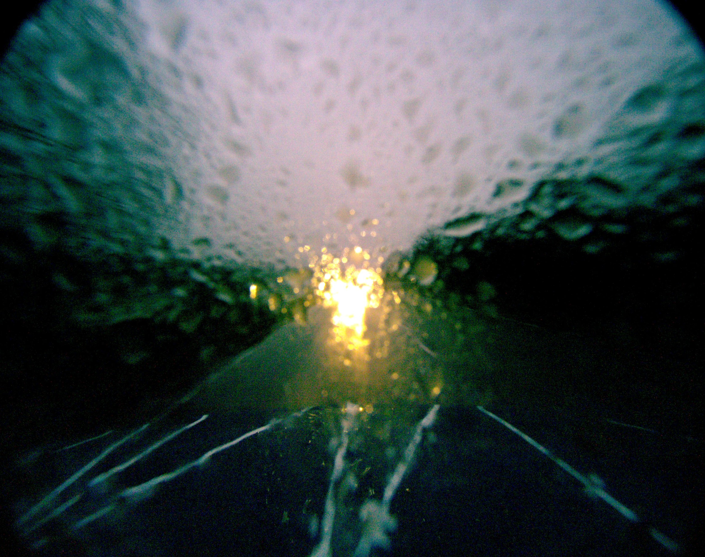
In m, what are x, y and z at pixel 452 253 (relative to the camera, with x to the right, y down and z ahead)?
(10.54, -2.99, 26.48)

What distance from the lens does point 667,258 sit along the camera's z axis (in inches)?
311

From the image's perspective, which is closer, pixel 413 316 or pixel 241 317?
pixel 413 316

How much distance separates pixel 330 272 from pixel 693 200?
169ft

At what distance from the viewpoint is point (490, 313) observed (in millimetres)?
10855

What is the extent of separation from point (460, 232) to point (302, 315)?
18441 millimetres

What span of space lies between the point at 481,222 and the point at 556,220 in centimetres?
1095

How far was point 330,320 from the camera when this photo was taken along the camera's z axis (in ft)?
33.1

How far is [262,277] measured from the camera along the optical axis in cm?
2170

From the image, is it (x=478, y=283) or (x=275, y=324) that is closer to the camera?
(x=275, y=324)

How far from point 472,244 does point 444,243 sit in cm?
925

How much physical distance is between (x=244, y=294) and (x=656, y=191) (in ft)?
67.5

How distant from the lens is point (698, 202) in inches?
336

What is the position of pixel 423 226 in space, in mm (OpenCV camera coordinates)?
(10366, -8126, 36744)

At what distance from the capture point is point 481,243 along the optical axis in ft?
73.0

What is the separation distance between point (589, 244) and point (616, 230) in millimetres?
930

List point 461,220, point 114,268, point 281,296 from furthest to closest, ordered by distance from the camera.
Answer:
1. point 281,296
2. point 461,220
3. point 114,268

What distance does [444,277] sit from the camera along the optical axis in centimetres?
2930

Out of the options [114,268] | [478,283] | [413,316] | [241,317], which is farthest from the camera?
[478,283]

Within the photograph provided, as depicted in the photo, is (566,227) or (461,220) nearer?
(566,227)

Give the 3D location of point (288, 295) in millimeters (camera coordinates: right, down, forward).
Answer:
(-18266, 3936, 68869)

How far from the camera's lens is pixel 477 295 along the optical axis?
58.5ft

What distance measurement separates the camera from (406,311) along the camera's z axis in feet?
40.8
